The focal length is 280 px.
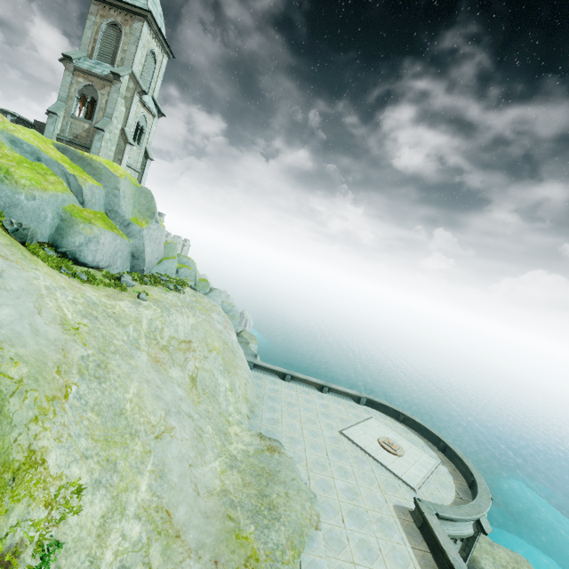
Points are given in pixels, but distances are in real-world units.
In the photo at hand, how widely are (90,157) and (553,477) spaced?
340 ft

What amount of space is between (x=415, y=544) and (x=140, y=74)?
131ft

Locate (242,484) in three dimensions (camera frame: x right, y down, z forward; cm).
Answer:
(-192, 905, 1291)

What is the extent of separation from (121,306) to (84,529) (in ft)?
35.4

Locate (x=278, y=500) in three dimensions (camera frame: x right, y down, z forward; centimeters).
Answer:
(-26, 960, 1266)

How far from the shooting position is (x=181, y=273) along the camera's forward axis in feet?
89.0

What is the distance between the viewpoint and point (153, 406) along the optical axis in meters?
12.5

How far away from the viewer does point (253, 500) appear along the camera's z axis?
12219mm

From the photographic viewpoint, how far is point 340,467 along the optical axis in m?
17.1

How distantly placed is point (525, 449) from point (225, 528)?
9821cm

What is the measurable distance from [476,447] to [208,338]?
8255cm

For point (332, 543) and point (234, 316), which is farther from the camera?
point (234, 316)

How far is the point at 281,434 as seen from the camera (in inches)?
722

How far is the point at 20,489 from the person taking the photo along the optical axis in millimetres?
7637

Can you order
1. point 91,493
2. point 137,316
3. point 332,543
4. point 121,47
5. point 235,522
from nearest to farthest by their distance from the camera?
point 91,493
point 235,522
point 332,543
point 137,316
point 121,47

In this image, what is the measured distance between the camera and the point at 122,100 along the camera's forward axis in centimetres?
2559

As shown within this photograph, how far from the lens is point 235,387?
64.0 ft

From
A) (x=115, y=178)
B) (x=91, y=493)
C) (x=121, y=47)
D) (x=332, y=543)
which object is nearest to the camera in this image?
(x=91, y=493)

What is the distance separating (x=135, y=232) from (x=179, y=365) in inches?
436

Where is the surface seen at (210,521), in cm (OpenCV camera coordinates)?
(-277, 886, 1063)

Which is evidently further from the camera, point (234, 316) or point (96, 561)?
point (234, 316)

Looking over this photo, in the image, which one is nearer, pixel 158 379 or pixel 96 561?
pixel 96 561

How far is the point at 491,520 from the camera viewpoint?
39.1 meters
